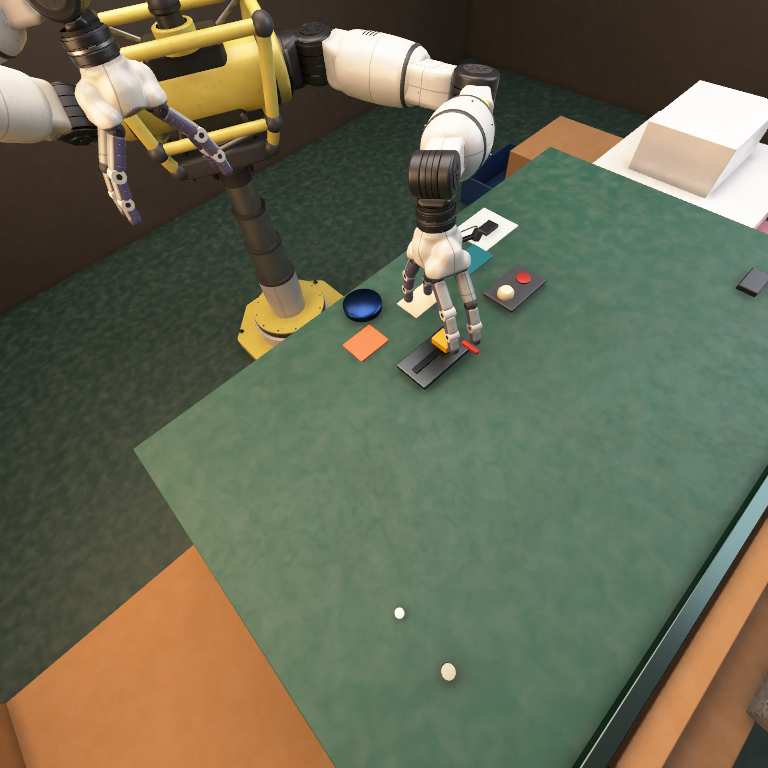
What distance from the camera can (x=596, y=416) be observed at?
94.3 cm

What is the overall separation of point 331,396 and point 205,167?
83.9 centimetres

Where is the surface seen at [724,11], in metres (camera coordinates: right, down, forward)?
(1.931, -2.113, 2.311)

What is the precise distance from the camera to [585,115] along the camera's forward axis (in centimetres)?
295.9

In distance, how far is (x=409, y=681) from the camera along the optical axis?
0.713m

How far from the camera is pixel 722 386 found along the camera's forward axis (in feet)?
3.138

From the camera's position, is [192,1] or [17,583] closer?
[192,1]

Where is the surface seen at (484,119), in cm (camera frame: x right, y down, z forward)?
(20.3, -53.5, 82.4)

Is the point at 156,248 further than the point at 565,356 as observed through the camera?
Yes

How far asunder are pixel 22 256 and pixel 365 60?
2.281m

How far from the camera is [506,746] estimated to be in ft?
2.159

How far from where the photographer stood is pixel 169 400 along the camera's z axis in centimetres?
195.3

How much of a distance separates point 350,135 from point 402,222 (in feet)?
3.664

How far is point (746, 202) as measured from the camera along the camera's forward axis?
155.1cm

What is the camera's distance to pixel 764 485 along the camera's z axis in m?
0.811

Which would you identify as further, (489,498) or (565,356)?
(565,356)

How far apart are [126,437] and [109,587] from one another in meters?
0.635

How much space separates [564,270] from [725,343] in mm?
434

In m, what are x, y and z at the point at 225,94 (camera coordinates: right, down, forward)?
(-0.443, -0.808, 1.138)

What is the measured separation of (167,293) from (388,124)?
209.1 cm

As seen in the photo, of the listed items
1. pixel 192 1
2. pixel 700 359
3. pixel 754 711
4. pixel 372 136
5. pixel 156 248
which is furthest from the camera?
pixel 372 136

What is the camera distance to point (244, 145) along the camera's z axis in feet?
4.093

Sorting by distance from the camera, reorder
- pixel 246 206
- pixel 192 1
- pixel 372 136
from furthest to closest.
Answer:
pixel 372 136, pixel 246 206, pixel 192 1
